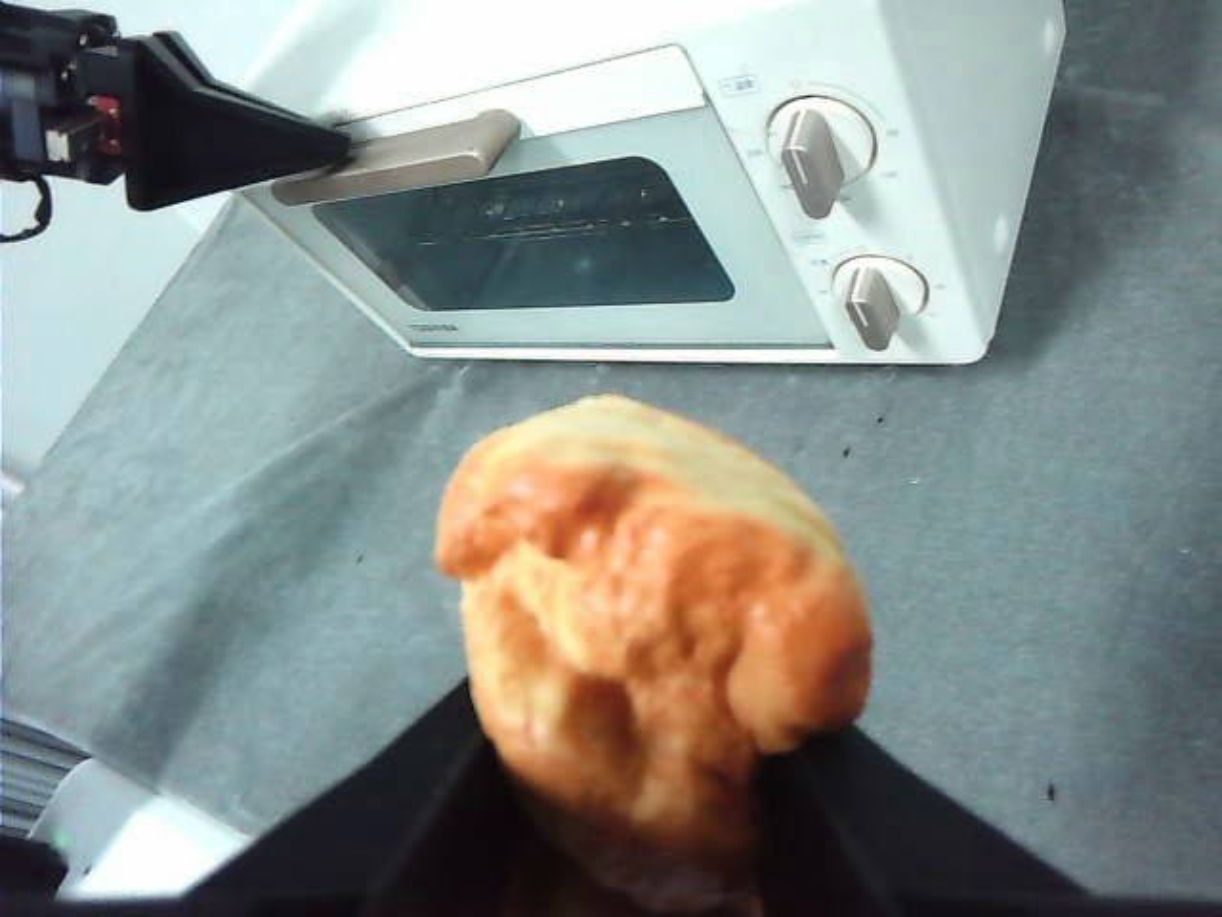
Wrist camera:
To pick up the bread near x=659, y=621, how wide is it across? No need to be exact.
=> Approx. 4 cm
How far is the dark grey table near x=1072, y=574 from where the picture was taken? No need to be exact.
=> Approx. 33 cm
